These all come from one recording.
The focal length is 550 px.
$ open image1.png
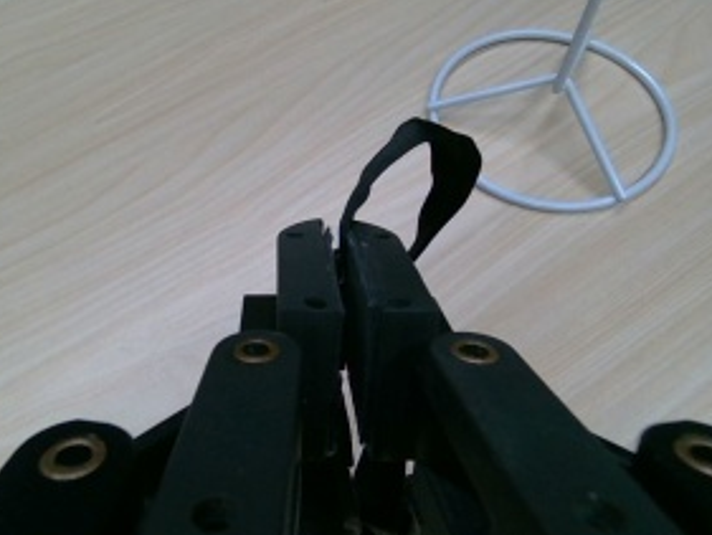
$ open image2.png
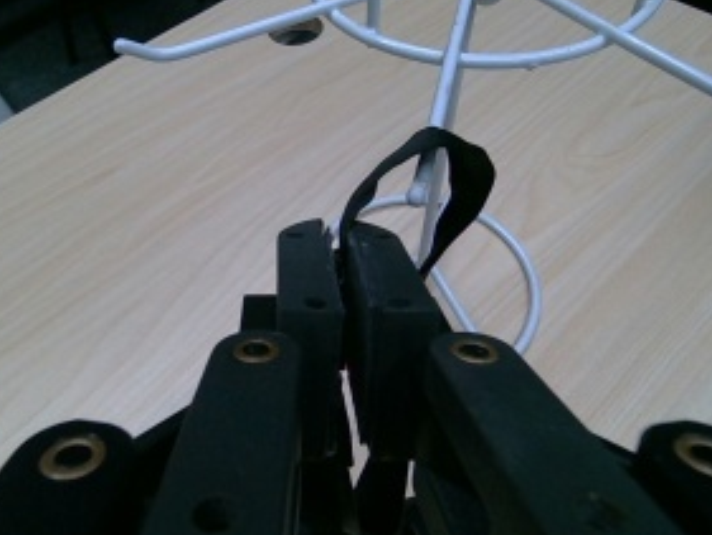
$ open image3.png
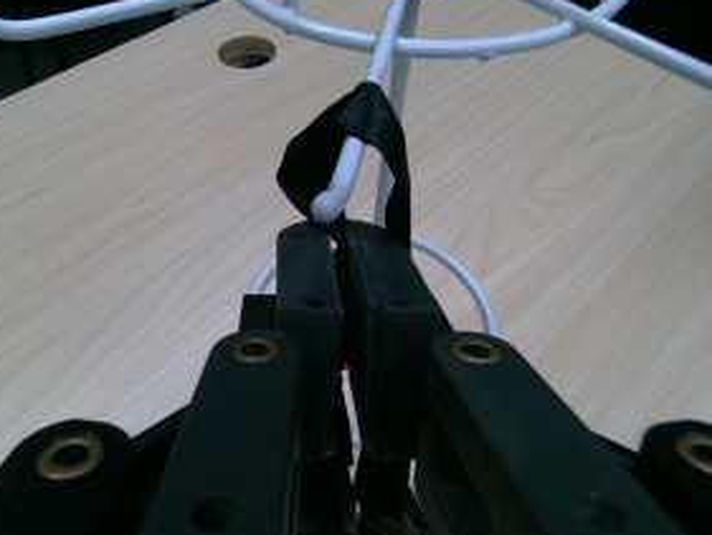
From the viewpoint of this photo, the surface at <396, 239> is 117 mm away.
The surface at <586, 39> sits 505 mm from the camera.
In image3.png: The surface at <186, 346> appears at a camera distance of 290 mm.
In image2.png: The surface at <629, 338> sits 325 mm from the camera.
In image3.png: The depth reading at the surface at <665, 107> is 450 mm.
